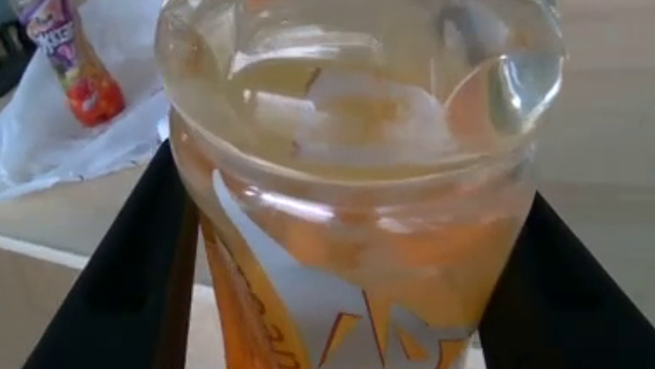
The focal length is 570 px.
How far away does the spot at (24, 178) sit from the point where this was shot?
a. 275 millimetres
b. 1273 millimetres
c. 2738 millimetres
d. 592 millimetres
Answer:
d
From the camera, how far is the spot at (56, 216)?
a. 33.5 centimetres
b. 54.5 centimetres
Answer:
b
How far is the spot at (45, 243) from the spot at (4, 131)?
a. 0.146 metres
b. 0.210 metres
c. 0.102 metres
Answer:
b
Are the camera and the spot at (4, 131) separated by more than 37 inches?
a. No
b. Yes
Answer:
a
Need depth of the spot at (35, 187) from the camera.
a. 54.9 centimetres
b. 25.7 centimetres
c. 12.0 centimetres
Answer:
a
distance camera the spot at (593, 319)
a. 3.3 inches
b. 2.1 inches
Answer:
a
